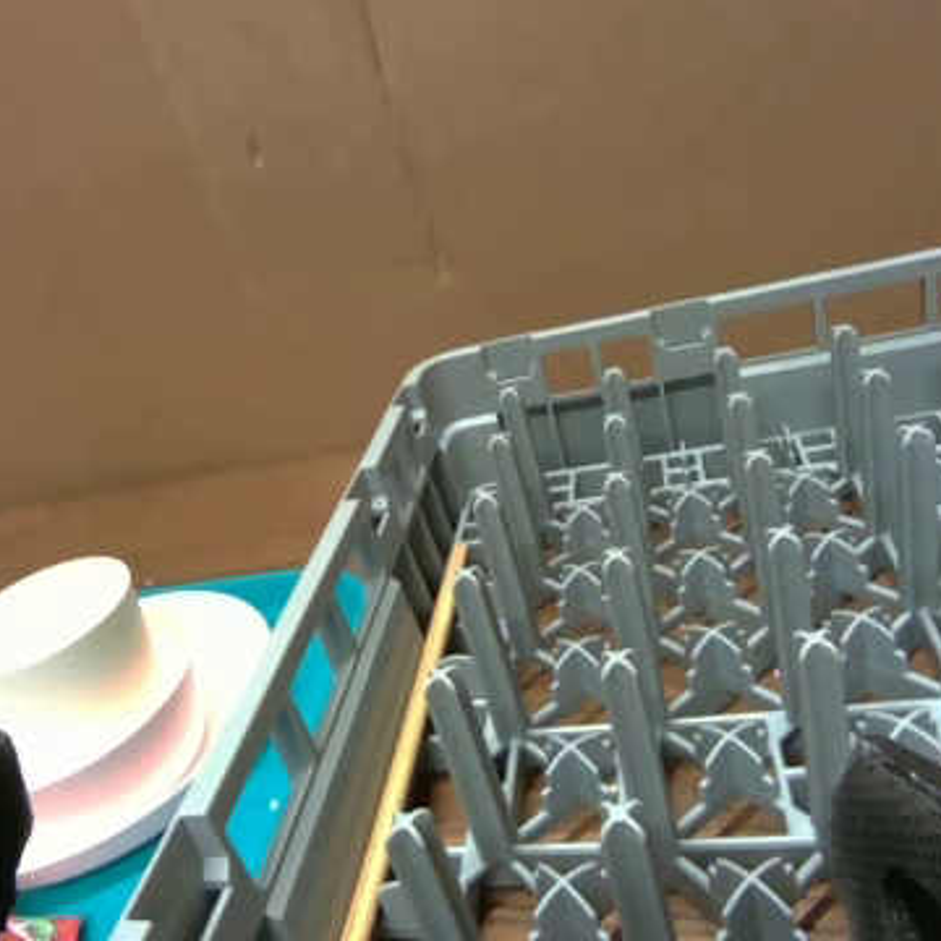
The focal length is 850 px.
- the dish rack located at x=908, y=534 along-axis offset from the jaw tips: 21.1 centimetres
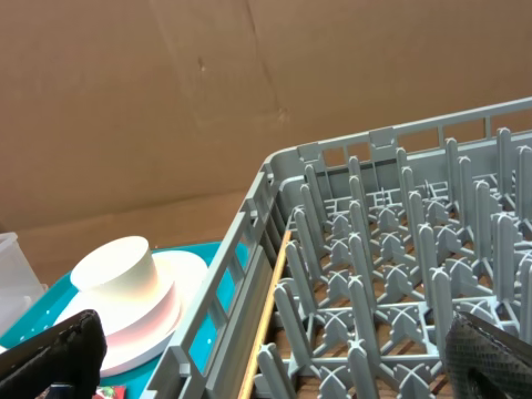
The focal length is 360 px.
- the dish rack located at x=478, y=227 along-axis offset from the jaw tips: 21.1 centimetres
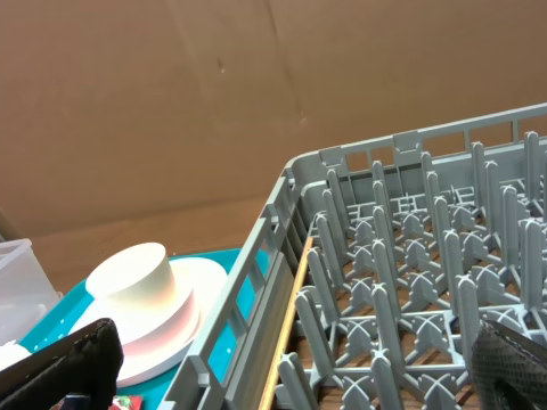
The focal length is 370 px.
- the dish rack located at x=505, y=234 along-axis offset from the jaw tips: 21.1 centimetres
